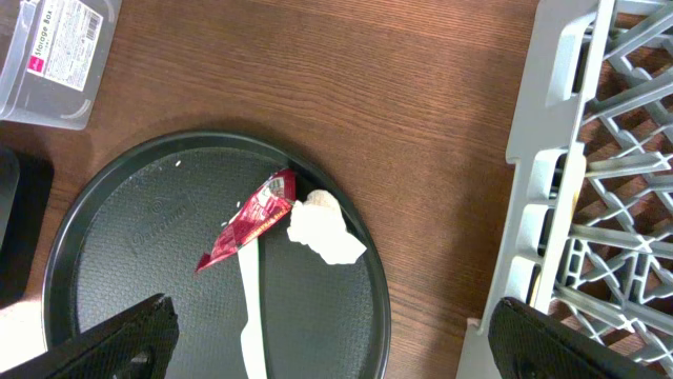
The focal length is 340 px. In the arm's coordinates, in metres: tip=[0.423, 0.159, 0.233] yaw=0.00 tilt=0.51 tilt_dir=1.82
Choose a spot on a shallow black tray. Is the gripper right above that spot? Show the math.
Shallow black tray: pixel (150, 210)
Going straight down, the gripper lands at: (366, 241)
Error right in the image ≈ -0.232 m
Error up in the image ≈ 0.026 m
Image right, in the arm's axes = (cos(yaw), sin(yaw)) = (cos(0.00), sin(0.00)) = (1.000, 0.000)
Image up, in the arm's axes = (-sin(yaw), cos(yaw)) = (0.000, 1.000)
Move = error right · image right + error up · image up = -0.232 · (1.000, 0.000) + 0.026 · (0.000, 1.000) = (-0.232, 0.026) m
Goal = tip + move = (0.423, 0.159) + (-0.232, 0.026) = (0.191, 0.185) m
Distance to move = √((-0.232)² + 0.026²) = 0.233 m
Lined up (within 0.02 m)? 0.233 ≥ 0.02, so no
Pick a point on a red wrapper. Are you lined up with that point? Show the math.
Red wrapper: pixel (267, 205)
Going straight down, the gripper lands at: (366, 241)
Error right in the image ≈ -0.089 m
Error up in the image ≈ 0.032 m
Image right, in the arm's axes = (cos(yaw), sin(yaw)) = (cos(0.00), sin(0.00)) = (1.000, 0.000)
Image up, in the arm's axes = (-sin(yaw), cos(yaw)) = (0.000, 1.000)
Move = error right · image right + error up · image up = -0.089 · (1.000, 0.000) + 0.032 · (0.000, 1.000) = (-0.089, 0.032) m
Goal = tip + move = (0.423, 0.159) + (-0.089, 0.032) = (0.334, 0.191) m
Distance to move = √((-0.089)² + 0.032²) = 0.095 m
Lined up (within 0.02 m)? 0.095 ≥ 0.02, so no
